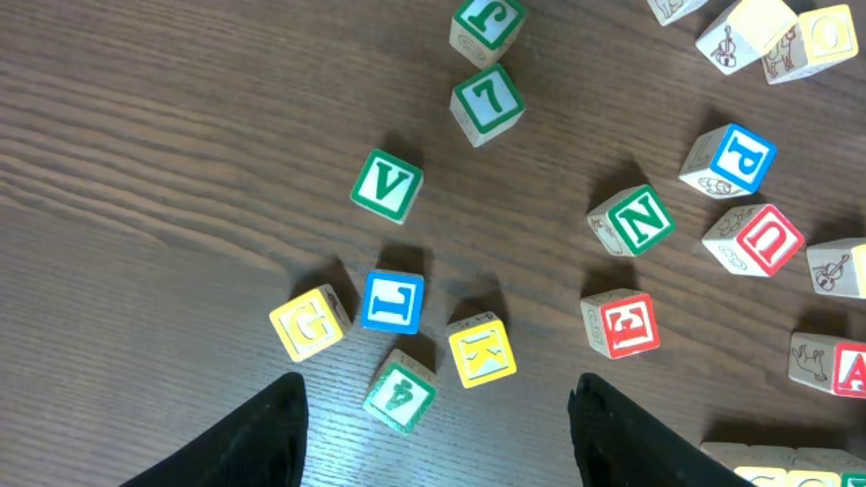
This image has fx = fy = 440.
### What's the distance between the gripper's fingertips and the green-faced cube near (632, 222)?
Roughly 184 millimetres.

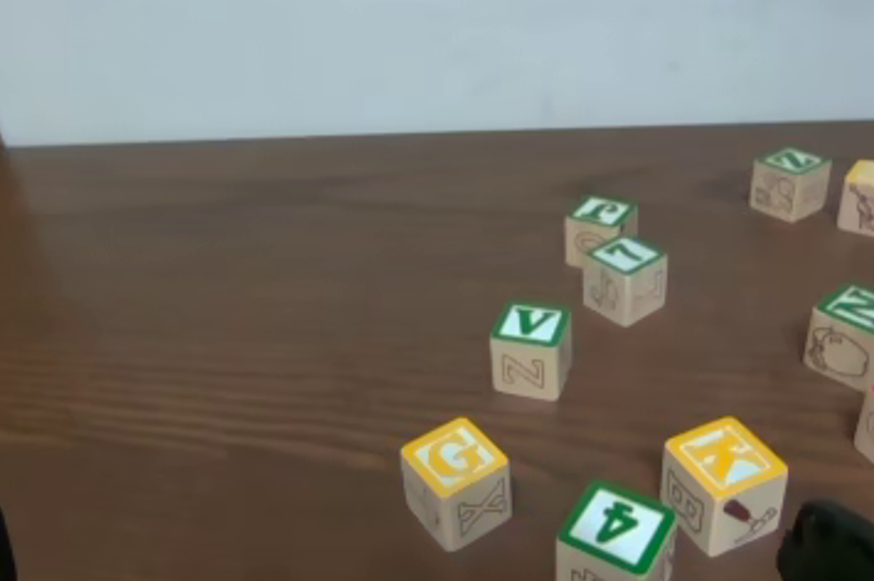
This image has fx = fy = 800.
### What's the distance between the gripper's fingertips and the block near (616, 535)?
Roughly 182 millimetres.

